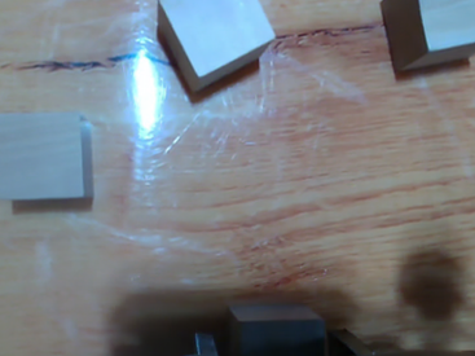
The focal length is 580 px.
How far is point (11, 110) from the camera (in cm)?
22.4
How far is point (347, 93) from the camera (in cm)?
22.8
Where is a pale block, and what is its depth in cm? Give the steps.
Position in the image: (40, 140)
Opposite edges: (40, 114), (43, 198)
Size in the image = √((43 − 40)² + (198 − 114)²) = 84 px
Real size ≈ 2.8 cm
Distance from the camera = focal length × real size / size in the image = 580 × 2.8 / 84 = 19.3 cm
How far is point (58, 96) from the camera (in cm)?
22.5
